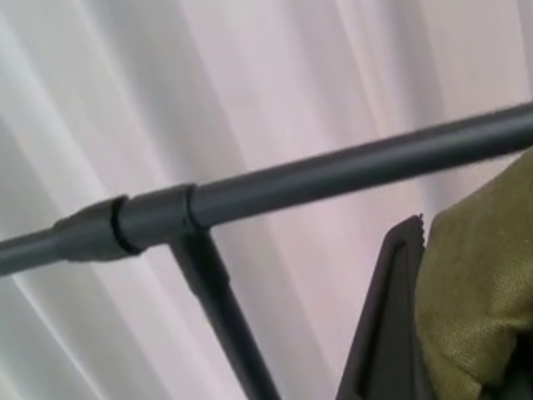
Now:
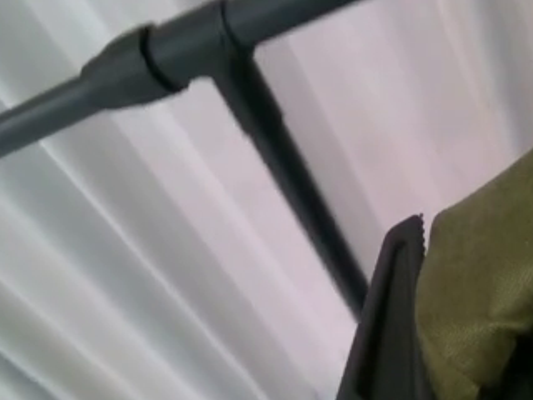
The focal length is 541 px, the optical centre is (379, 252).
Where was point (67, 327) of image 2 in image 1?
out of view
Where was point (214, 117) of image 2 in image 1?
hidden
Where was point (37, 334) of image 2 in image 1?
out of view
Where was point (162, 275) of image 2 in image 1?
[82, 364]
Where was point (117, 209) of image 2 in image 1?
[46, 292]
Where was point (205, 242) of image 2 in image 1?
[133, 332]
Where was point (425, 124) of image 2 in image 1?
[363, 240]
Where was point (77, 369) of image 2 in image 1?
out of view
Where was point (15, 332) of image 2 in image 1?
out of view
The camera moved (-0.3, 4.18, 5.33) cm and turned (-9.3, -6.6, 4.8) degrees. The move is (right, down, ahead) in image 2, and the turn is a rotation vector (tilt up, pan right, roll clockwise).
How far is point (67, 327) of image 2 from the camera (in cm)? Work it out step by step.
Same point in image 1: out of view, so can't triangulate
Estimated depth ≈ 136.2 cm
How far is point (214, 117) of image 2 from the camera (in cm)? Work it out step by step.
Same point in image 1: hidden, so can't triangulate
Estimated depth ≈ 101.3 cm
